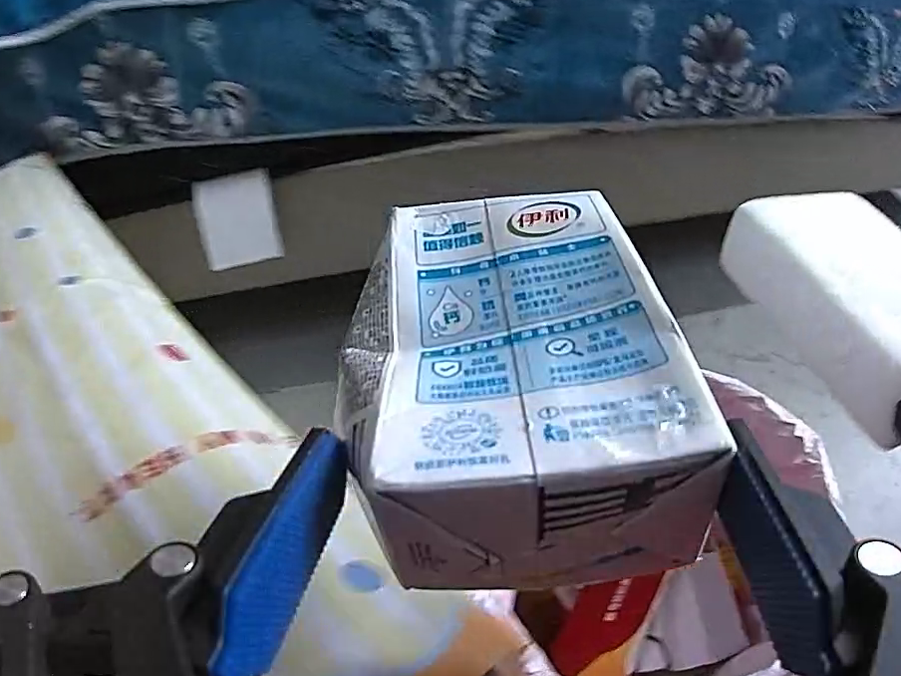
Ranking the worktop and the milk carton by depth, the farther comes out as the worktop.
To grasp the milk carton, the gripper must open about 7.7 centimetres.
